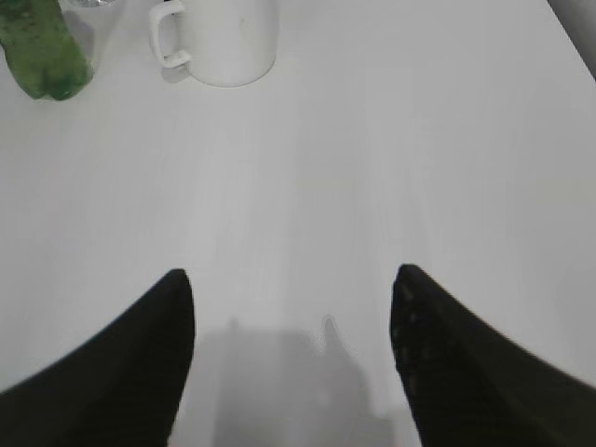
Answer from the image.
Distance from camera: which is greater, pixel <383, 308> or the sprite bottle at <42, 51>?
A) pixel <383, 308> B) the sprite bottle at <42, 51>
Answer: B
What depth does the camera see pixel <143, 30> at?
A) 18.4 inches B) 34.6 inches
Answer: A
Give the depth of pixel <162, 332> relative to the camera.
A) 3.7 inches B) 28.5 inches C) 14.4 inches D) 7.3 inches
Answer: A
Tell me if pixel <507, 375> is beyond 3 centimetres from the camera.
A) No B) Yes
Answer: B
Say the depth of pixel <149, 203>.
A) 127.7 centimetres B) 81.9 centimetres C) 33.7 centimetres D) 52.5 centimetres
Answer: C
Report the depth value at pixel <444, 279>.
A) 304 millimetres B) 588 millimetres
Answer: A
